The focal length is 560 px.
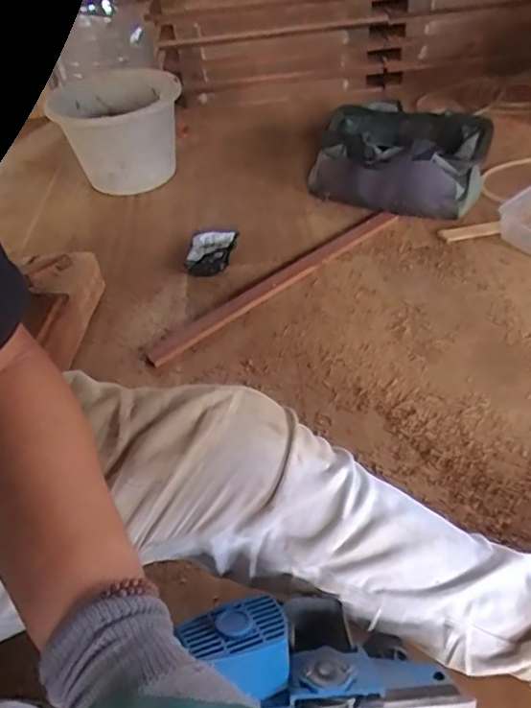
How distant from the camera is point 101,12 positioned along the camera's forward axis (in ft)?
3.998

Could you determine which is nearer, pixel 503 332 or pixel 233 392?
pixel 233 392

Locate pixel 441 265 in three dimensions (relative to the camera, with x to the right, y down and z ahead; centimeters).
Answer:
(28.9, -14.6, 92.2)

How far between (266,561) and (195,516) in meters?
0.076

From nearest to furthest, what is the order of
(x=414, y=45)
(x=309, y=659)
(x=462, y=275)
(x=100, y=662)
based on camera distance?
(x=100, y=662), (x=309, y=659), (x=462, y=275), (x=414, y=45)

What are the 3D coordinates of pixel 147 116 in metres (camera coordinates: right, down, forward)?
(-0.223, -0.447, 1.055)

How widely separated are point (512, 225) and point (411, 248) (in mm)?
164

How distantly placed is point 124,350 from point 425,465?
464 millimetres

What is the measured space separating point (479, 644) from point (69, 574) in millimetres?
356

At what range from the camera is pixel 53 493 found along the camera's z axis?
321mm

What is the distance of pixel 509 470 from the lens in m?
0.649

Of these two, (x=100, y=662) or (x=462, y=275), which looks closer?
(x=100, y=662)

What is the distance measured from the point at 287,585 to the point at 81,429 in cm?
24.6

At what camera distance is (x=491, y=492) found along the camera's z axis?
63.2cm

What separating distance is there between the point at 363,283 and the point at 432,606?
22.07 inches

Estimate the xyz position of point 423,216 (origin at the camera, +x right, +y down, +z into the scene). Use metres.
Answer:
(0.282, -0.246, 1.000)

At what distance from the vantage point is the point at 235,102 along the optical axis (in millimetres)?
1407

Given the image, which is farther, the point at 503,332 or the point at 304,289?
the point at 304,289

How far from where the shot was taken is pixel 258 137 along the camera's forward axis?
52.33 inches

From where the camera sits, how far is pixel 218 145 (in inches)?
52.46

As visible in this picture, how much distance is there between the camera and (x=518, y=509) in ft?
2.018

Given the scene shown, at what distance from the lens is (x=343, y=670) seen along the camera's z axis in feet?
1.364

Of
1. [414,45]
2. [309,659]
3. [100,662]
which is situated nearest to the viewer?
[100,662]
